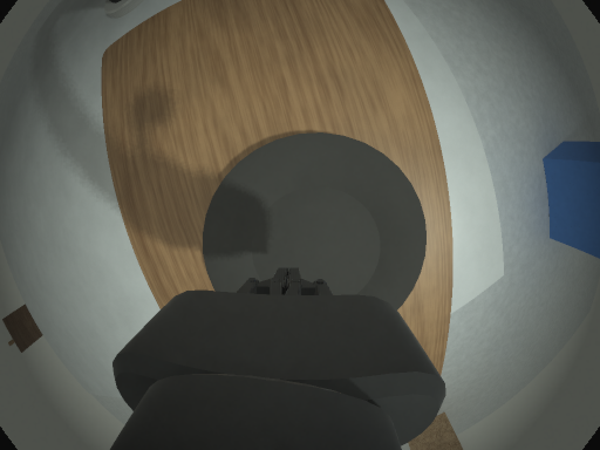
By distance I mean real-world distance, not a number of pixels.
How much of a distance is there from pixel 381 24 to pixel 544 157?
200.4 cm

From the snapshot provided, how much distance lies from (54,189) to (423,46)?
55.2 centimetres

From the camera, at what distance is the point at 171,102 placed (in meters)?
0.183

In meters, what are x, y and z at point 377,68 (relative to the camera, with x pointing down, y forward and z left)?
(-0.155, 0.175, -0.077)

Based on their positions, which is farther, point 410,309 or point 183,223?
point 410,309

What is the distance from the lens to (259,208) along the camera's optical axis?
0.662 feet

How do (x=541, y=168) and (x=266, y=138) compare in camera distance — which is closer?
(x=266, y=138)

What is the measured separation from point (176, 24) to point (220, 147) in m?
0.180

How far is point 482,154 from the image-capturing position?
7.53 inches

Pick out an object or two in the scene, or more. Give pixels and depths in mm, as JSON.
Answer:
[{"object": "plate", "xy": [318, 219], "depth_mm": 206}]

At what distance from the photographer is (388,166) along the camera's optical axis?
0.604 ft

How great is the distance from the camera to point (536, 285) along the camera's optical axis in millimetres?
1193

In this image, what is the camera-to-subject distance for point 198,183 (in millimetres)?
203

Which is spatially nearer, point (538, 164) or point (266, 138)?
point (266, 138)

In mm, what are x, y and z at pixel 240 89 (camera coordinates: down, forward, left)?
(-129, 182, 56)

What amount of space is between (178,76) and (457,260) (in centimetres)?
37.6

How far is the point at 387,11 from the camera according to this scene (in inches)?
6.13

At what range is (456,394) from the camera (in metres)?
1.480
